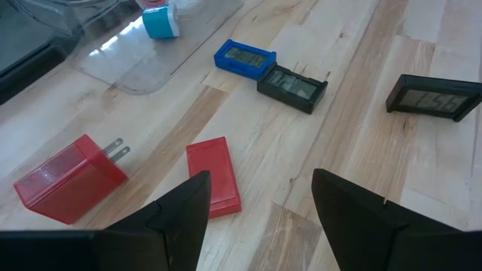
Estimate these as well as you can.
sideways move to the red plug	Left by 13.0 centimeters.
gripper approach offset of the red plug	5.2 centimeters.
